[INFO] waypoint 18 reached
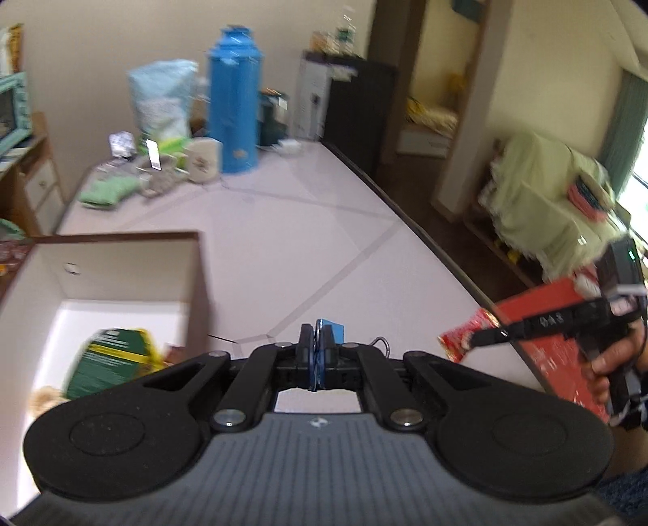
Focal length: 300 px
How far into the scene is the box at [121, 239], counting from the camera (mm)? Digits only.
294
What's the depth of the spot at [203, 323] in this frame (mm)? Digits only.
311
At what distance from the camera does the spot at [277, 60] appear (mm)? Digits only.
1090
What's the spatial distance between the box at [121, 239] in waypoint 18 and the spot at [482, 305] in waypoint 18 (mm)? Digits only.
543
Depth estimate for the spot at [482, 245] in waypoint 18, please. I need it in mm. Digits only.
2028
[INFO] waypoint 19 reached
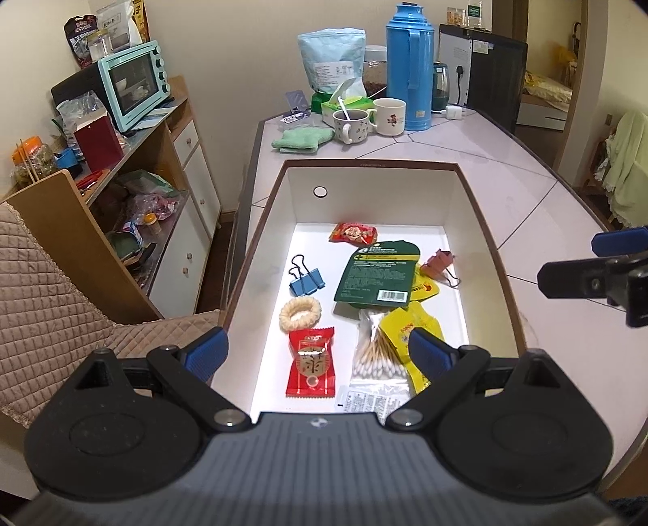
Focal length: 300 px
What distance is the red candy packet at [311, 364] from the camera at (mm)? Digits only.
303
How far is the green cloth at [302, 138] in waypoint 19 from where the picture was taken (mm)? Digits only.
664
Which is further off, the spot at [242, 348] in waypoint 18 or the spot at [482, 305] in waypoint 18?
spot at [482, 305] in waypoint 18
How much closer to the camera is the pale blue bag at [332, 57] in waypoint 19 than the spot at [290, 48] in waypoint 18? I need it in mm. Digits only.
347
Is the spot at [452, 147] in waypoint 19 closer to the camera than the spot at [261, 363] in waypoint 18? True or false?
false
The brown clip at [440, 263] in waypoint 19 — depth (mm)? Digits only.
368
